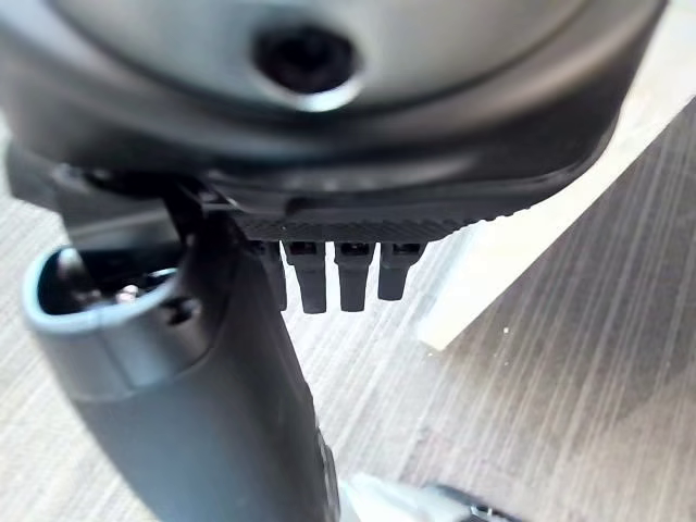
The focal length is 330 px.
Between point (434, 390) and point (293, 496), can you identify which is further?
point (434, 390)

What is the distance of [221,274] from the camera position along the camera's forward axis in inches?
2.43

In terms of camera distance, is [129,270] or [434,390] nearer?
[129,270]

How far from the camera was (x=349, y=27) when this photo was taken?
1.99 inches

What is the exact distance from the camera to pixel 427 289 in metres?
0.69

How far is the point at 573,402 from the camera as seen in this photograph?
0.60m

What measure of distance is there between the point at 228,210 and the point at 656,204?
3.147ft

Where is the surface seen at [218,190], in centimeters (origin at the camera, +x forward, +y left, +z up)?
(5.9, 2.3, 1.5)

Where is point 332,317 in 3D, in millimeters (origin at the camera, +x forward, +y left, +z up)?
(690, 32, -95)

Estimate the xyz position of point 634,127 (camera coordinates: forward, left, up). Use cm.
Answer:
(19.3, -17.0, 8.5)

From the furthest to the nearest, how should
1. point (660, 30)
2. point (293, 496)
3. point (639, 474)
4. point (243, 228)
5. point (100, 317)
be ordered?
point (639, 474) → point (660, 30) → point (293, 496) → point (243, 228) → point (100, 317)

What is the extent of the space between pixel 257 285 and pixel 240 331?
0.41 inches

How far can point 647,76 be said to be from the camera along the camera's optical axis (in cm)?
16.7

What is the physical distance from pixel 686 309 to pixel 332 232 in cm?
87.5

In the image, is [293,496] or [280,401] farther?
[293,496]

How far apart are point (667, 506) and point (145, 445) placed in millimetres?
836

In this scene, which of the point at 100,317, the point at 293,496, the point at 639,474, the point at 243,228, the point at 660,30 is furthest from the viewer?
the point at 639,474

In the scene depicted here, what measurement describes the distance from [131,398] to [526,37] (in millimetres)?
89

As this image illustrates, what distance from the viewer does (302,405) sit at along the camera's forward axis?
92 mm

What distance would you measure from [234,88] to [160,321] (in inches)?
1.57

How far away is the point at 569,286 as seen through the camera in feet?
2.20

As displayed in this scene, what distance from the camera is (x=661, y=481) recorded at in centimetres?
55.3

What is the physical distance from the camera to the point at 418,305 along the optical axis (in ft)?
2.23
